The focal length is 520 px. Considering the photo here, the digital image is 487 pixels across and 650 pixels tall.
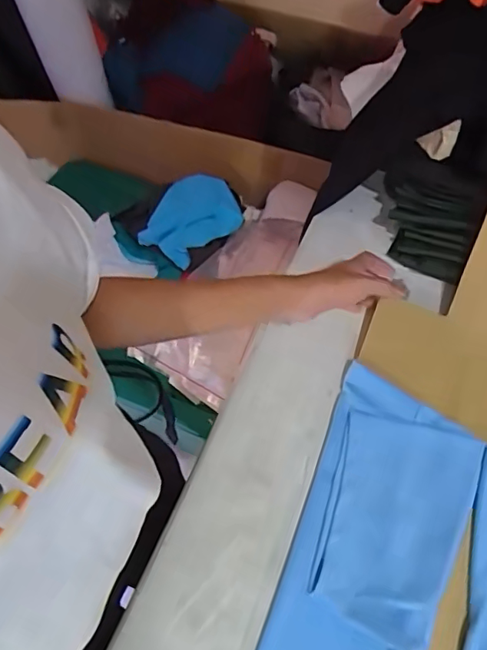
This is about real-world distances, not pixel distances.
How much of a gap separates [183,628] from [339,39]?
1.178 meters

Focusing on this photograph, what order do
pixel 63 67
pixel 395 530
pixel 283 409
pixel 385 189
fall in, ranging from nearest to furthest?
pixel 395 530
pixel 283 409
pixel 385 189
pixel 63 67

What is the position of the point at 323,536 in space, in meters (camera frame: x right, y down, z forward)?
(0.067, 0.176, 0.432)

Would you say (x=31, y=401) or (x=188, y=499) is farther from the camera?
(x=188, y=499)

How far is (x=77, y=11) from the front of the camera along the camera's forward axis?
99.4cm

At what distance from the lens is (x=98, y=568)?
30.8 centimetres

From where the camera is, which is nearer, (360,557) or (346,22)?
(360,557)

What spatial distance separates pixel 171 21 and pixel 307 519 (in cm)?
121.8

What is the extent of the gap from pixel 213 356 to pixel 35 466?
615 mm

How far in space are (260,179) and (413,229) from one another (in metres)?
0.548

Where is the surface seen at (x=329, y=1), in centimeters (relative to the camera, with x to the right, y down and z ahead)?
(18.7, -70.7, 113.4)

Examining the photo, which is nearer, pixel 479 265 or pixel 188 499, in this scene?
pixel 188 499

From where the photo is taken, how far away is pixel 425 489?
44.0 cm

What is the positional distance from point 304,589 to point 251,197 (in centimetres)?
81.0

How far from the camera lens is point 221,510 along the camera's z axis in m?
0.447

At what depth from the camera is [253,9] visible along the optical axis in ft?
4.135

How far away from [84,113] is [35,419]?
1007 mm

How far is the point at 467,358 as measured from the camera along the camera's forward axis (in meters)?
0.478

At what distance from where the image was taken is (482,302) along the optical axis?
1.724 feet

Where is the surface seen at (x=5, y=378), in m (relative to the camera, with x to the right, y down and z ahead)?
(-0.100, 0.022, 0.219)

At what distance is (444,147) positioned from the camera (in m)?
0.515

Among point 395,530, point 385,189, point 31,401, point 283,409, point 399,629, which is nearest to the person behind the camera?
point 31,401

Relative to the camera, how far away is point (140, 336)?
0.439 meters
